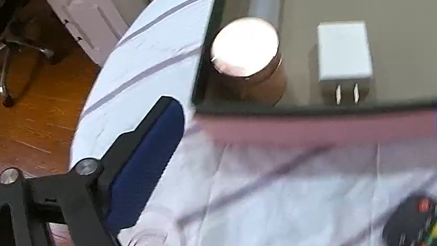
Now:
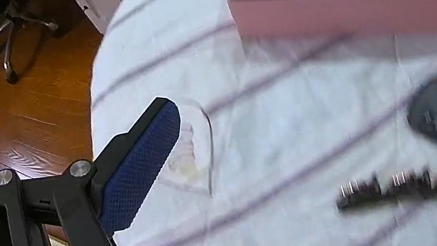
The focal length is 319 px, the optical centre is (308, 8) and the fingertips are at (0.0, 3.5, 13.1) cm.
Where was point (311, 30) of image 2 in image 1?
[286, 143]
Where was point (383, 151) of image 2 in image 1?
out of view
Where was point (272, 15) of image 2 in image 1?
[242, 132]
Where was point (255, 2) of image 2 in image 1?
[224, 122]
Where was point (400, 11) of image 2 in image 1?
[382, 130]
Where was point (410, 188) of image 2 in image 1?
out of view
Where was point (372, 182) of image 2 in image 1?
out of view
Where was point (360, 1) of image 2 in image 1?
[338, 123]
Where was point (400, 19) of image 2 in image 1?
[383, 133]
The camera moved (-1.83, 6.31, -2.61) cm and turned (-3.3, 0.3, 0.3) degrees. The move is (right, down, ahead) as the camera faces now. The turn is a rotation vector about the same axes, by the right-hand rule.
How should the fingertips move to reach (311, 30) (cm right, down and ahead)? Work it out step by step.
Match in image 1: (286, 143)
Lens distortion: too large to triangulate
Estimated depth: about 23.2 cm
Right of the camera = (x - centre x) * depth / focal length = (311 - 308) * 23.2 / 319 = 0.2 cm
Down from the camera = (y - centre y) * depth / focal length = (30 - 8) * 23.2 / 319 = 1.6 cm
From the fingertips = (right, down, depth) - fingertips = (0.2, 1.6, 23.2) - (0.0, 3.5, 13.1) = (0.2, -1.9, 10.1) cm
If I closed now, would that point be between the fingertips? no
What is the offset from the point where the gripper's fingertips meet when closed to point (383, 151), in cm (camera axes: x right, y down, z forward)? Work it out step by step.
Match in image 1: out of view, so can't triangulate
Estimated depth: about 17.9 cm
Right of the camera: about 4.6 cm
Down from the camera: about 8.8 cm
From the fingertips = (right, down, depth) - fingertips = (4.6, 8.8, 17.9) - (0.0, 3.5, 13.1) = (4.6, 5.3, 4.8) cm
If I closed now, would that point be between the fingertips? no
